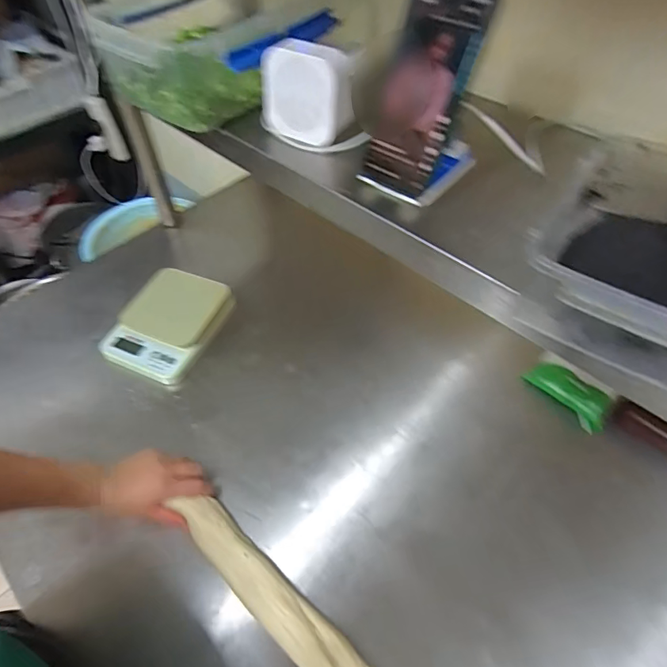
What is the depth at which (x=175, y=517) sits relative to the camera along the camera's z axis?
1.652 feet

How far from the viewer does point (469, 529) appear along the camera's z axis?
53.1 cm

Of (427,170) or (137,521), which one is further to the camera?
(137,521)

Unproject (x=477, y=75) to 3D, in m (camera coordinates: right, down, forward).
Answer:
(0.174, -0.316, 0.556)

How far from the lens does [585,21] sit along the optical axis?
0.54 metres

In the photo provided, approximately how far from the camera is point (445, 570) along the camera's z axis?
1.666ft

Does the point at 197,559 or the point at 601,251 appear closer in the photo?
the point at 601,251

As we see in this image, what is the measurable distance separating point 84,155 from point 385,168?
1.47m

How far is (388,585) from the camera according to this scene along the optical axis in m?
0.50

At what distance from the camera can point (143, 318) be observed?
70.7 cm

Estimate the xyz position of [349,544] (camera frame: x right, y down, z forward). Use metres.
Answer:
(0.017, 0.264, 0.526)

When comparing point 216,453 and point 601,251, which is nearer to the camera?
point 601,251

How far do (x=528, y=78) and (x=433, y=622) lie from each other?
65.4 centimetres

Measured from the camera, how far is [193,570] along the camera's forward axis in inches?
18.87

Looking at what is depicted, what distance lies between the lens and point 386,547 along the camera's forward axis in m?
0.52

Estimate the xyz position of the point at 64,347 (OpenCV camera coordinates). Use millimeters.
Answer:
(-477, 28, 727)

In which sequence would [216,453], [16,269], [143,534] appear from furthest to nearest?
[16,269] > [216,453] > [143,534]

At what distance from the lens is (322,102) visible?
50.4 centimetres

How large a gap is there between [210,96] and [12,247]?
1848 mm

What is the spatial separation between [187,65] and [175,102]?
0.05 meters

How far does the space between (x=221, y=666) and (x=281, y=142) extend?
594 millimetres

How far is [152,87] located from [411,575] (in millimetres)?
666

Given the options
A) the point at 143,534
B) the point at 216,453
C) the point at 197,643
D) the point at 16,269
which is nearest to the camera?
the point at 197,643
